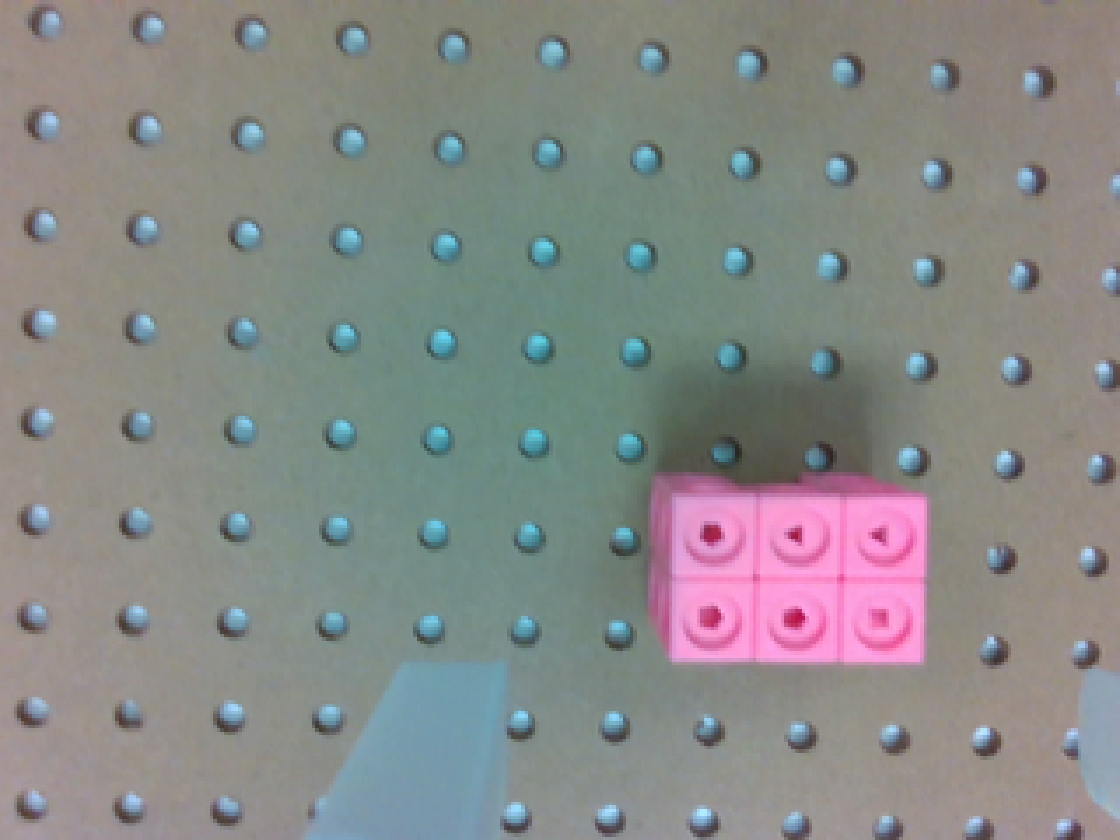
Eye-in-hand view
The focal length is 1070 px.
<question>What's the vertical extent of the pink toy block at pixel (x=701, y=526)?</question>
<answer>4.0 centimetres</answer>
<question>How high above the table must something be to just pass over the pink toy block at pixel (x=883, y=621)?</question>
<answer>4.1 centimetres</answer>
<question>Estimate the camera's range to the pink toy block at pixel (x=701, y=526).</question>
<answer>24.7 centimetres</answer>
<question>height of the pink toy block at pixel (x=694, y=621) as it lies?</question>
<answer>4.0 centimetres</answer>
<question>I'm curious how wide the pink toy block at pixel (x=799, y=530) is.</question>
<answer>1.8 centimetres</answer>
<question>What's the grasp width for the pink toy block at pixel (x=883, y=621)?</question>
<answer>1.8 centimetres</answer>
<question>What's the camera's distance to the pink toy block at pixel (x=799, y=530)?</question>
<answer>24.8 centimetres</answer>
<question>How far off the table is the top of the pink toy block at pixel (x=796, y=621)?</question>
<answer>4.0 centimetres</answer>
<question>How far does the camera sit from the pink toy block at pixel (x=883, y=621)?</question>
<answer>25.0 centimetres</answer>
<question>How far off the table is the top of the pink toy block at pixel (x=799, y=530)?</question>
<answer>4.0 centimetres</answer>
